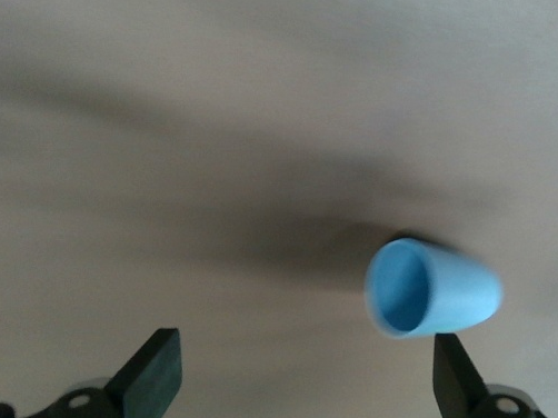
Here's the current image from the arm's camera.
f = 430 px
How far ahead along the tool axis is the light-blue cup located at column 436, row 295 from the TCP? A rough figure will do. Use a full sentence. Measured along the approach axis, the fingertips are short of the light-blue cup located at column 436, row 295 by 6 inches.
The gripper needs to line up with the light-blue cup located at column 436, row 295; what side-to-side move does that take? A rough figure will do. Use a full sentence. The TCP must translate sideways to align with the light-blue cup located at column 436, row 295, by 3 inches right.
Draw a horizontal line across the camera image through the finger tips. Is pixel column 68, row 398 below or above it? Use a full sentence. In the camera image, pixel column 68, row 398 is below the finger tips.
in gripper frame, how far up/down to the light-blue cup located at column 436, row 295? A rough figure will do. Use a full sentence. In the gripper's frame, the vertical correction needed to align with the light-blue cup located at column 436, row 295 is 1 inch down.
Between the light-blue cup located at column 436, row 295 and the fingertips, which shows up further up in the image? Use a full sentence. In the image, the light-blue cup located at column 436, row 295 appears further up.
